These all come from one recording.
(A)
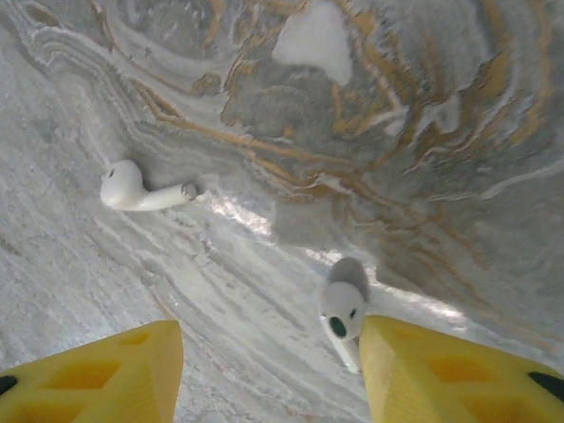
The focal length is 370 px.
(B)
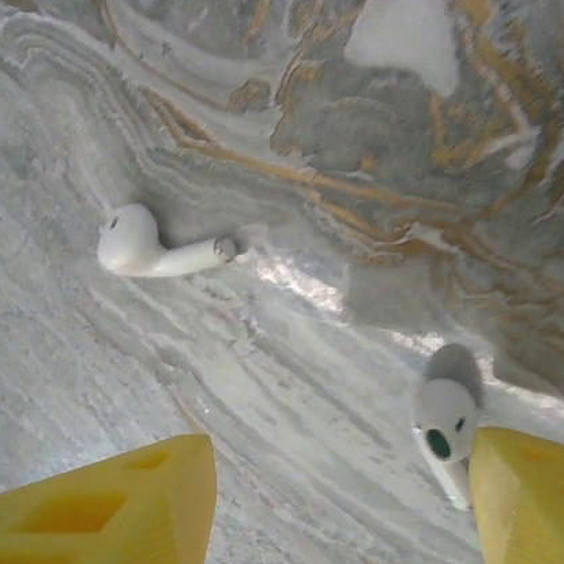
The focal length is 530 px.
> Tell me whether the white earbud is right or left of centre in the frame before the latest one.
left
